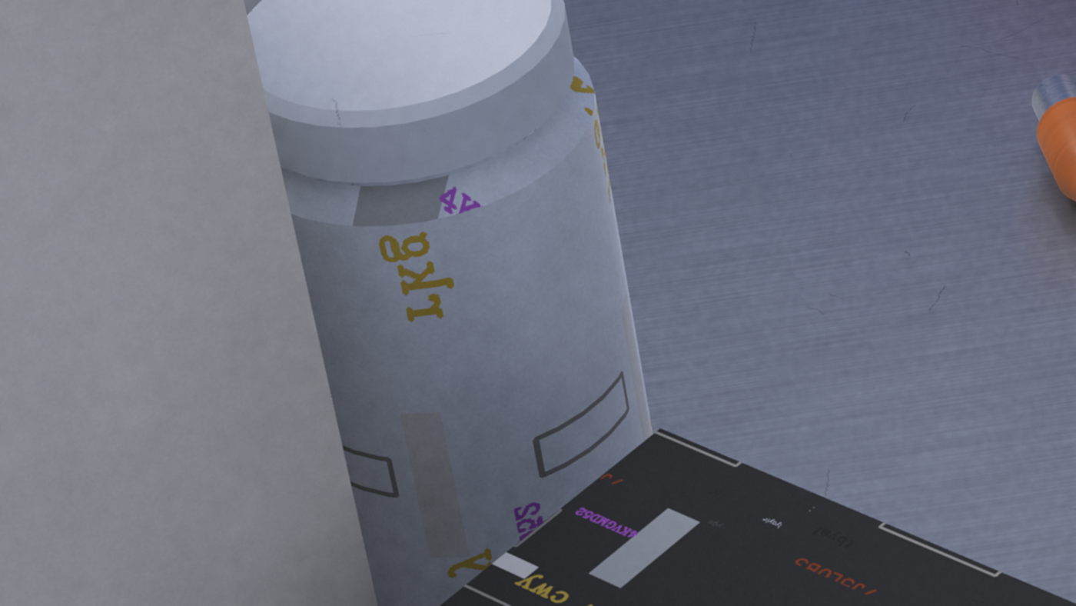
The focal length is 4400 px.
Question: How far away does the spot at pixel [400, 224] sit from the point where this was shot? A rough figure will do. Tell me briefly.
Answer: The spot at pixel [400, 224] sits about 73 centimeters away.

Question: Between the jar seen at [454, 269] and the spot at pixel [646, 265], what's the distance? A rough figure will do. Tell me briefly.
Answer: Roughly 16 centimeters in a straight line.

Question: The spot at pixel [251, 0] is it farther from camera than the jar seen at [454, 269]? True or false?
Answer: true

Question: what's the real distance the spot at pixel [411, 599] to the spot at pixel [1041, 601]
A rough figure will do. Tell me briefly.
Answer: It's about 14 centimeters.

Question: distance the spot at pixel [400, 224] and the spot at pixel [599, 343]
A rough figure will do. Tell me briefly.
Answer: approx 5 centimeters

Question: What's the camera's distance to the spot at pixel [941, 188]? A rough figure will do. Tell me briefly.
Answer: The spot at pixel [941, 188] sits about 90 centimeters away.

